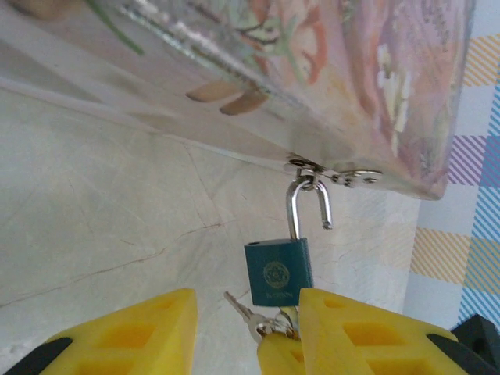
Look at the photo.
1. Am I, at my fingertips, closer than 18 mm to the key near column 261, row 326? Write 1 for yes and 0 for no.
0
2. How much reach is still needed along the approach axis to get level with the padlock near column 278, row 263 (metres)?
0.024 m
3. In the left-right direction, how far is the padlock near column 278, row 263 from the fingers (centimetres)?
right 1.2 cm
